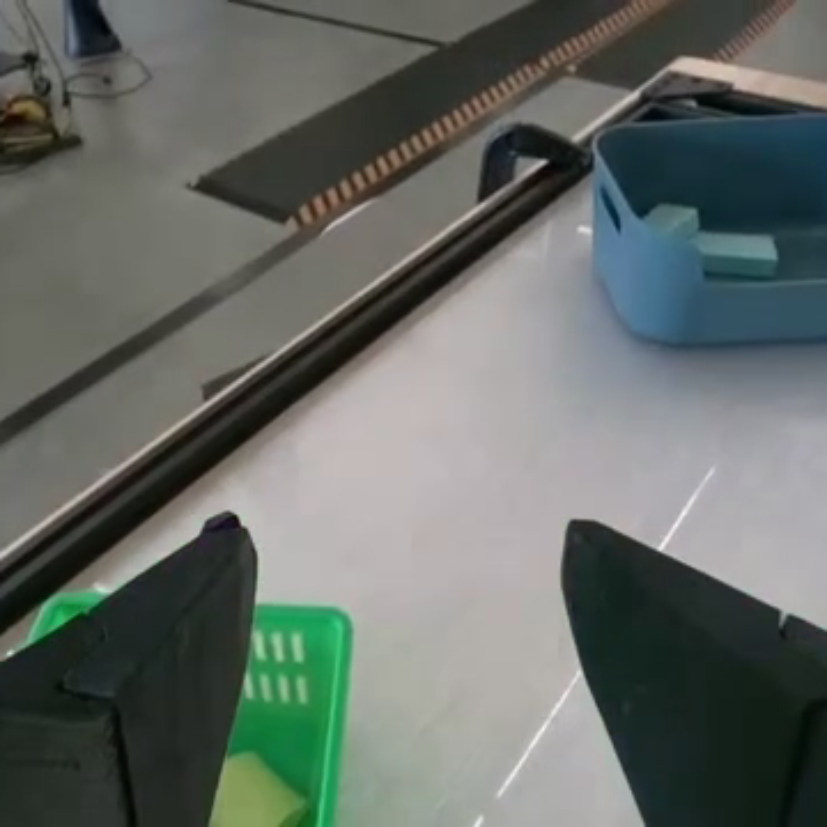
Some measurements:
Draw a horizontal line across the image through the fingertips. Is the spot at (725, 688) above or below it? Below
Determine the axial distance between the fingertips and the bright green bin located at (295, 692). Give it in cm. Roughly 14.2 cm
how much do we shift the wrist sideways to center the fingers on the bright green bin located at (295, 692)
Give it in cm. 3.0 cm to the left
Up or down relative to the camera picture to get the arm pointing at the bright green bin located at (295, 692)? Down
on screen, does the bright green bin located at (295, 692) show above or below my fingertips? Below
